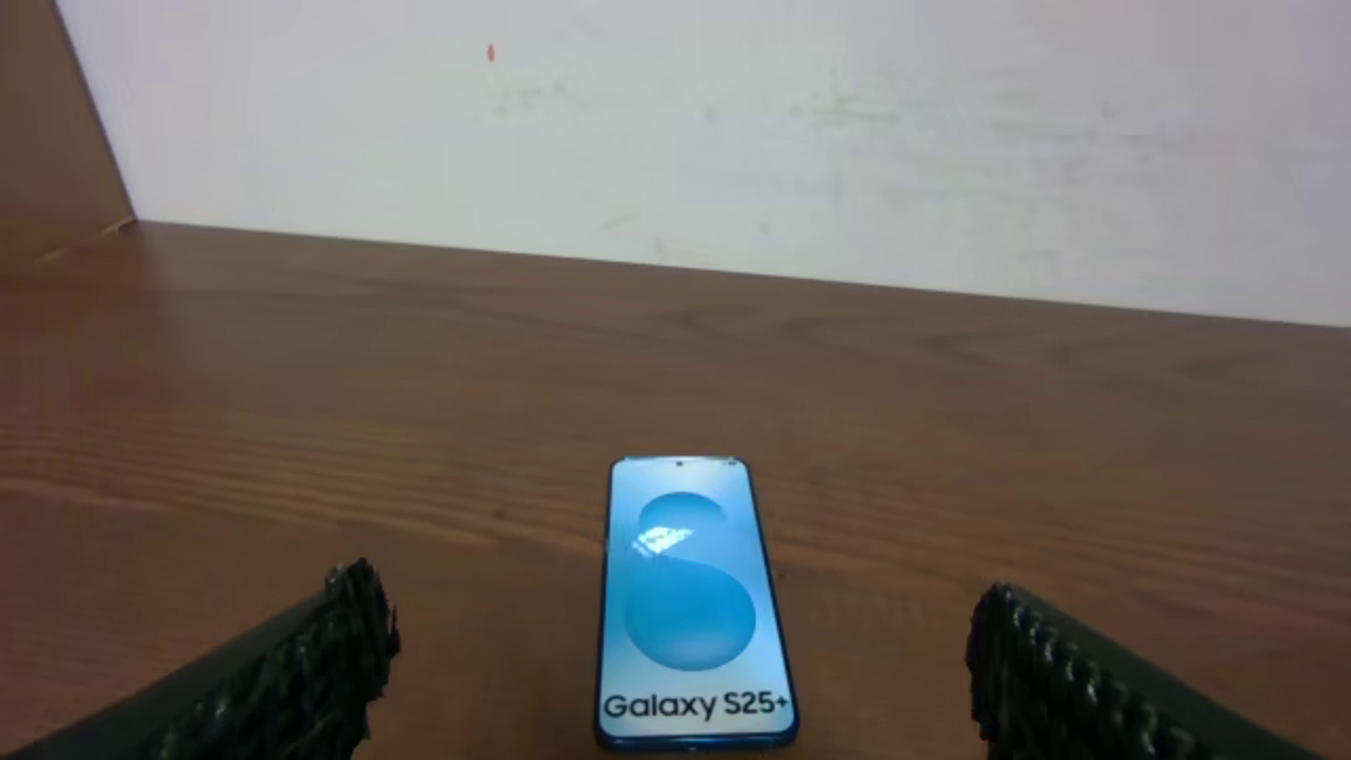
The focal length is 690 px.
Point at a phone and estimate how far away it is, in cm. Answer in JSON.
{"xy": [691, 663], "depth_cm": 26.5}
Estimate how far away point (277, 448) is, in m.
0.370
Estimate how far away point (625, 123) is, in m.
0.548
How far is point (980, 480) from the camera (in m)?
0.384
